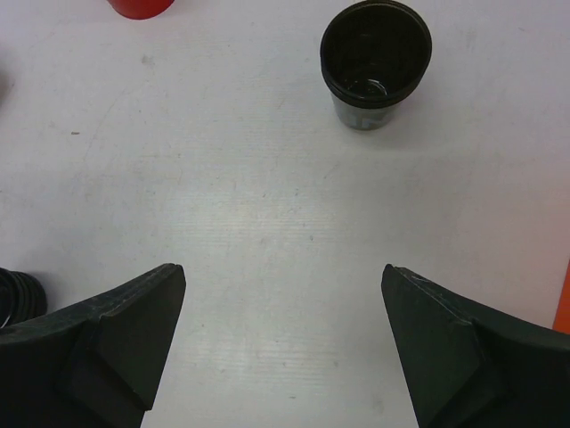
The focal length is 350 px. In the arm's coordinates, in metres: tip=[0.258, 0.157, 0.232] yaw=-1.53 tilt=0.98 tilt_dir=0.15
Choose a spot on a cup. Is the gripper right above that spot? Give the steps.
Cup: at (377, 42)
Going straight down, the gripper lands at: (311, 252)
Error right in the picture: about 0.065 m
Error up in the picture: about 0.197 m
Picture right, in the arm's axes = (cos(yaw), sin(yaw)) = (cos(-1.53), sin(-1.53)) = (0.041, -0.999)
Picture up, in the arm's axes = (-sin(yaw), cos(yaw)) = (0.999, 0.041)
Move = error right * picture right + error up * picture up = 0.065 * (0.041, -0.999) + 0.197 * (0.999, 0.041) = (0.199, -0.057) m
Goal = tip + move = (0.258, 0.157) + (0.199, -0.057) = (0.457, 0.100) m
Distance to move = sqrt(0.199^2 + (-0.057)^2) = 0.207 m
Lined up (within 0.02 m)? 0.207 >= 0.02, so no
